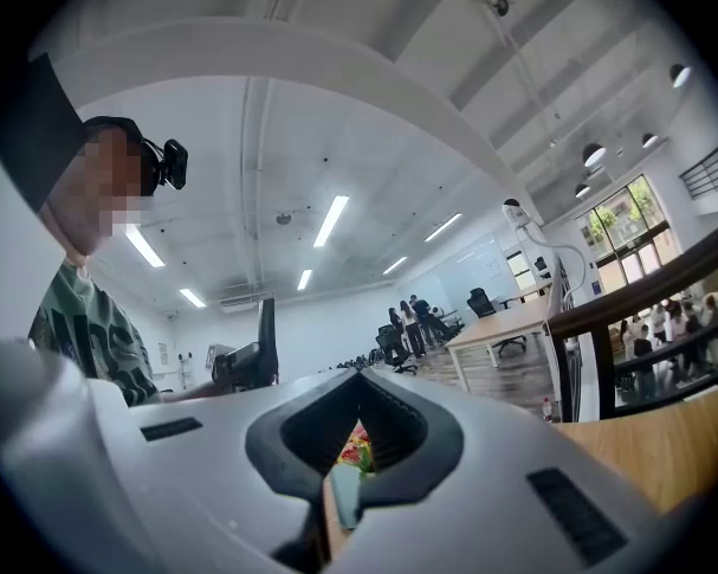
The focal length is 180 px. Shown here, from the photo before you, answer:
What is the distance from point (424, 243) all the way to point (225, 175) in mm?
5514

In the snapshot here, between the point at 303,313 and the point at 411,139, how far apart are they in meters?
5.282

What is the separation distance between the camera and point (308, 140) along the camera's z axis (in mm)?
1918

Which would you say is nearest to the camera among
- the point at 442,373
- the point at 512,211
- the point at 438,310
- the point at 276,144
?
the point at 512,211

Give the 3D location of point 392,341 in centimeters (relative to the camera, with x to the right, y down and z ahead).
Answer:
(64.7, 106.9, 338.9)

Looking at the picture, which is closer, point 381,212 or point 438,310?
point 381,212

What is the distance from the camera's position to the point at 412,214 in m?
4.637

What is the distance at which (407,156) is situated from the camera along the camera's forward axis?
2717 millimetres

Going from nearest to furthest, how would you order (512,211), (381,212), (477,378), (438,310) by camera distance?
(512,211) → (477,378) → (381,212) → (438,310)

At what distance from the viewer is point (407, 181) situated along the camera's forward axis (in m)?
3.362

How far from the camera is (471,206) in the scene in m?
4.168

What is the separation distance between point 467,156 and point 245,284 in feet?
17.500

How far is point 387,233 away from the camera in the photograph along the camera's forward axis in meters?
5.187

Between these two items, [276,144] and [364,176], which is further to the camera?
[364,176]

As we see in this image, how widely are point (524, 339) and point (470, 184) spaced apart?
376.2 cm

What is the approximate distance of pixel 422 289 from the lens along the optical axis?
5905 millimetres

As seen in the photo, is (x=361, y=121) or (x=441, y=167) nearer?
(x=361, y=121)

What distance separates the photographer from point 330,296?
609.8 centimetres

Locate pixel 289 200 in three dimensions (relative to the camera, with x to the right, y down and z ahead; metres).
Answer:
(-1.230, -1.515, 2.846)

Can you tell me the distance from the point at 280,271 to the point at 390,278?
3724 millimetres

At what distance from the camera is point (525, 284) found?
212.36 inches

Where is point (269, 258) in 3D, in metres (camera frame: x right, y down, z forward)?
(-2.279, -0.716, 4.231)

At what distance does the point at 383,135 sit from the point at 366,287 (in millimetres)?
4851
